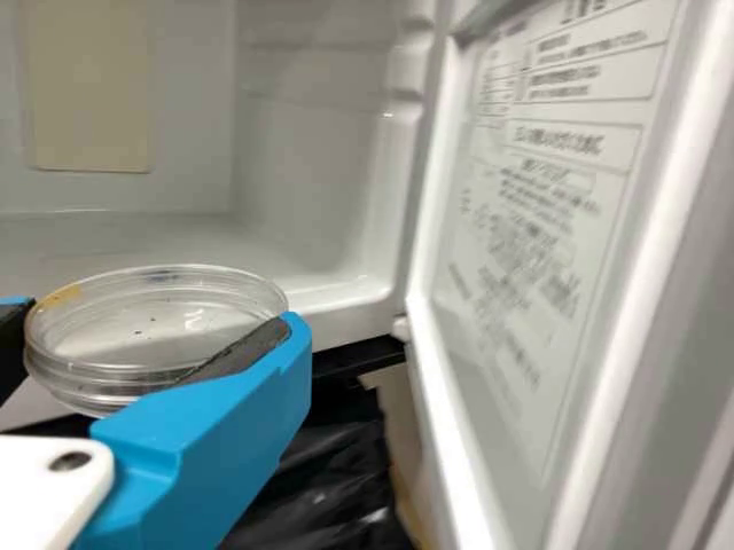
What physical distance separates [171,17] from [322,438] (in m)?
0.361

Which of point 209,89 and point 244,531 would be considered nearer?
point 244,531

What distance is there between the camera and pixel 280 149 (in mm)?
434

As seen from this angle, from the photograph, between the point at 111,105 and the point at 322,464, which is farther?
the point at 111,105

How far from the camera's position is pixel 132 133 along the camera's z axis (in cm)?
46.0

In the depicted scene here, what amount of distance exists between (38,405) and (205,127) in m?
0.319

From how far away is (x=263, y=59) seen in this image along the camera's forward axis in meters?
0.441

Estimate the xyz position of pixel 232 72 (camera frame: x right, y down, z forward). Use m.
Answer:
(-0.123, -0.185, 0.475)

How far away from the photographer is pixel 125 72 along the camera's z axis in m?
0.435

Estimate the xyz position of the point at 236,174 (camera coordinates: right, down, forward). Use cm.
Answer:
(-12.5, -9.6, 49.8)

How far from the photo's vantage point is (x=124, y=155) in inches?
18.32

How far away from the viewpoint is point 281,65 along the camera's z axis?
42.3cm

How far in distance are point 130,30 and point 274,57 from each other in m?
0.118

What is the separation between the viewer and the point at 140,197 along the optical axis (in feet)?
1.593

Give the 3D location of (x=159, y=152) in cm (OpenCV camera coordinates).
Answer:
(-18.9, -11.1, 47.5)

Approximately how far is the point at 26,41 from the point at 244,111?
0.172 m

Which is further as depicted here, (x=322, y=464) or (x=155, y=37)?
(x=155, y=37)

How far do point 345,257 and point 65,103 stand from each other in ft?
0.891

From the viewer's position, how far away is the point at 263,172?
458 mm

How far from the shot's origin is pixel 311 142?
1.323ft

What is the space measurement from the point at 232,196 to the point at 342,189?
17.6cm
